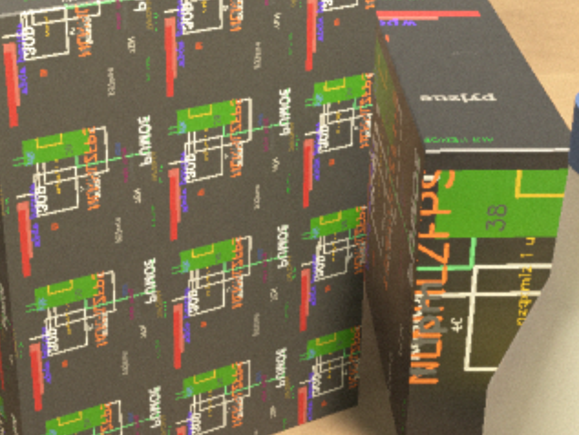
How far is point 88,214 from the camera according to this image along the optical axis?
493 mm

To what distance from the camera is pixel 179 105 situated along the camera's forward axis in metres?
0.494

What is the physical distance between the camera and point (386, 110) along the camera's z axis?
2.011ft

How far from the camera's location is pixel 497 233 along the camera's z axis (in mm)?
520
